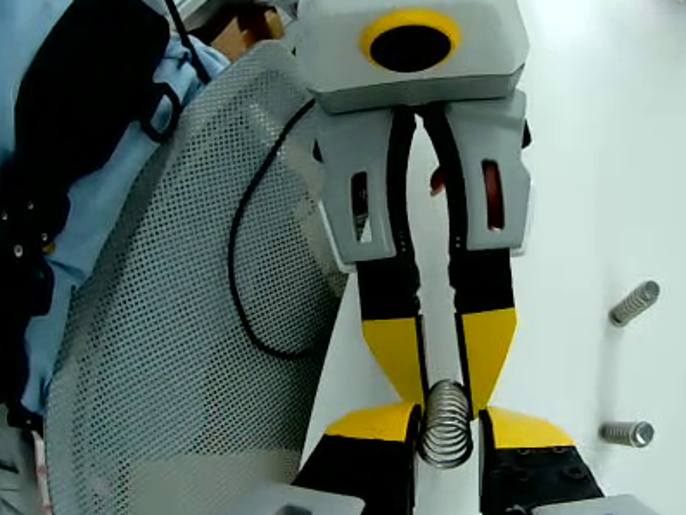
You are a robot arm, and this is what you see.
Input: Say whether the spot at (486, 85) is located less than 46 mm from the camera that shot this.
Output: No.
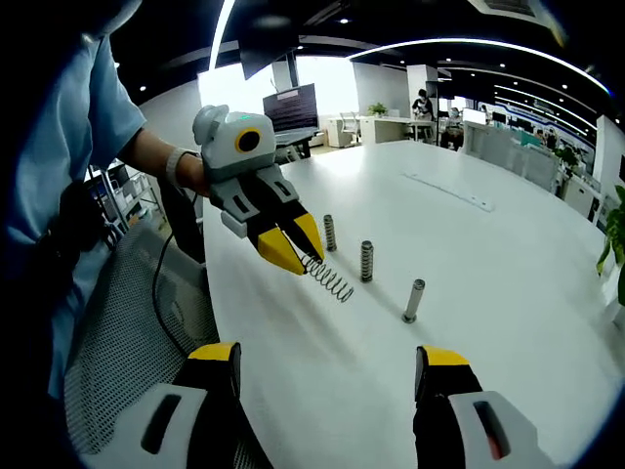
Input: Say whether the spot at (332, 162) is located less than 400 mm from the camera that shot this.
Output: No.
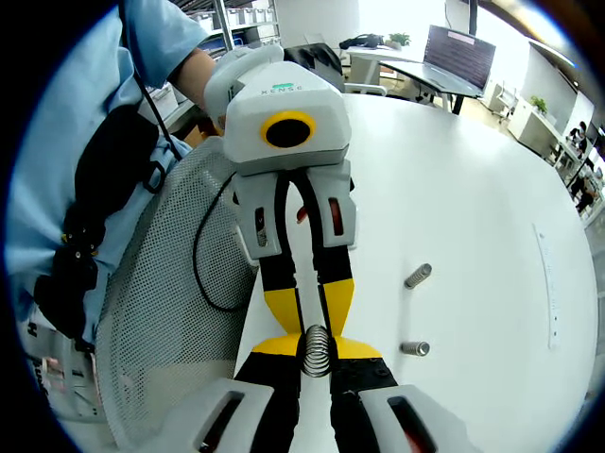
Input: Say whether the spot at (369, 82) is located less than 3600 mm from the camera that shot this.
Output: Yes.
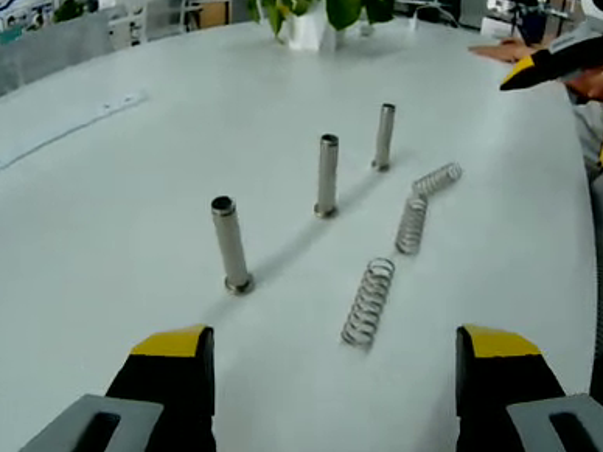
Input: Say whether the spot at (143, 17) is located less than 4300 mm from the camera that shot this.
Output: Yes.
